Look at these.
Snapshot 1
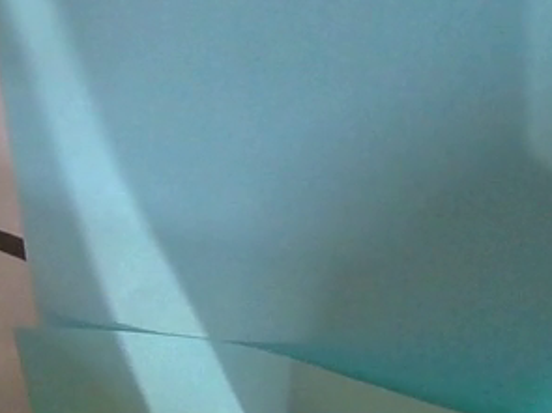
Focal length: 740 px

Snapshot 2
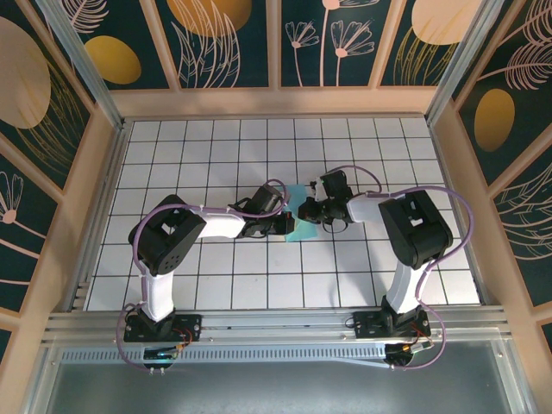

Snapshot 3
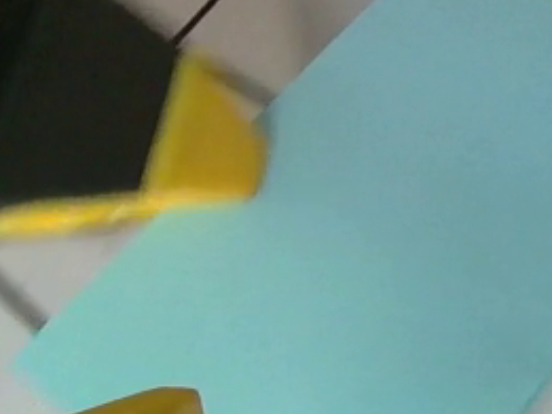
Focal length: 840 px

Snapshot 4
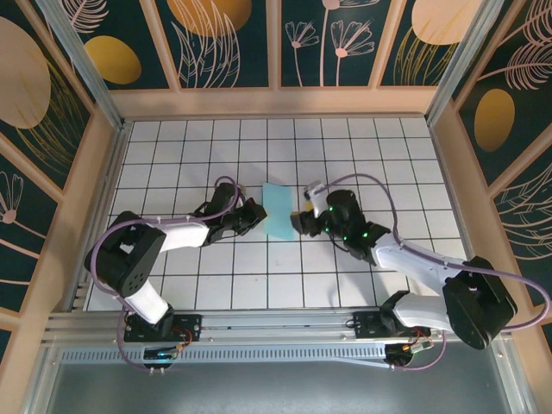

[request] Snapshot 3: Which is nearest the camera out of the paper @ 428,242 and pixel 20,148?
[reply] Pixel 20,148.
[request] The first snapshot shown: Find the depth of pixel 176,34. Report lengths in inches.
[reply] 3.9 inches.
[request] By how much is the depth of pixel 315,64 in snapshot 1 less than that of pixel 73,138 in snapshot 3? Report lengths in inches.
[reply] 3.6 inches.
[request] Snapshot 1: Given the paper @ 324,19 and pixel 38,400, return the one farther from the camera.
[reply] Pixel 38,400.
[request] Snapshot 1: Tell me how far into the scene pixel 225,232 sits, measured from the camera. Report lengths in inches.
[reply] 3.9 inches.
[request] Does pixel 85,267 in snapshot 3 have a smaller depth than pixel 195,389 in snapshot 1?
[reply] No.
